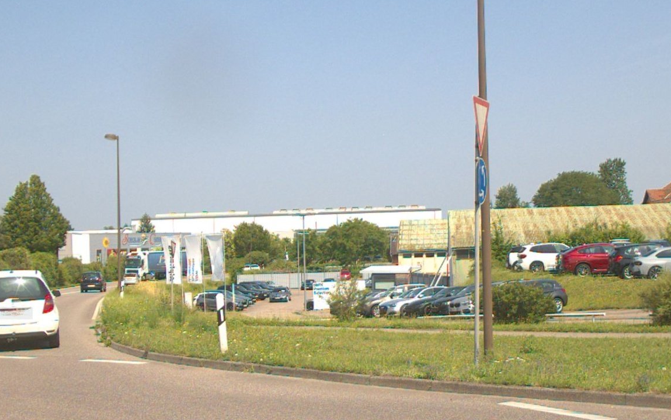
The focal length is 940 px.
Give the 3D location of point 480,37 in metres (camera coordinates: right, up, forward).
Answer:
(2.29, 2.60, 14.98)

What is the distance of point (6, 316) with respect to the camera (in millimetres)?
18562

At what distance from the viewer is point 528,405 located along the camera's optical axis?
10.1 meters

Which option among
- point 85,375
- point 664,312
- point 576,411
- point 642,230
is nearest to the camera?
point 576,411

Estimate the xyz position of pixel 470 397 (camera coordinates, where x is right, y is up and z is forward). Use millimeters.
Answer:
(1569, -2065, 10802)

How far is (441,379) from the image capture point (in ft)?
38.3

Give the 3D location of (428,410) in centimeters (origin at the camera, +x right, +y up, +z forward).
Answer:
(99, -203, 996)

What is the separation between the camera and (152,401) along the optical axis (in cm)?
1128

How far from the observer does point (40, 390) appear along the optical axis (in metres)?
12.6

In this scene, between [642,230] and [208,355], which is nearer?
[208,355]

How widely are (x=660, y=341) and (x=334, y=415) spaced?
36.1 feet

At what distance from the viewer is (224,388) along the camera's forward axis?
1227 centimetres

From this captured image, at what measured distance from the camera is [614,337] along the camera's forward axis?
20132 mm

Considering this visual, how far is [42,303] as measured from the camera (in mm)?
18710

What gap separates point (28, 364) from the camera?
16.3m

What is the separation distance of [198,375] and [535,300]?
15456 mm

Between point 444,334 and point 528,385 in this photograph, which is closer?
point 528,385

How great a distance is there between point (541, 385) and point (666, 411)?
172 cm

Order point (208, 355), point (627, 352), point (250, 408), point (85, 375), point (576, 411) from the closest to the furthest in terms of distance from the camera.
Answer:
1. point (576, 411)
2. point (250, 408)
3. point (85, 375)
4. point (208, 355)
5. point (627, 352)

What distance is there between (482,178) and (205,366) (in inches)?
220

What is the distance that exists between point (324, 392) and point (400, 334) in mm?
12403

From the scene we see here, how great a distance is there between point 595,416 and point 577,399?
4.42 feet

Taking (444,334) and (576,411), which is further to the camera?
(444,334)
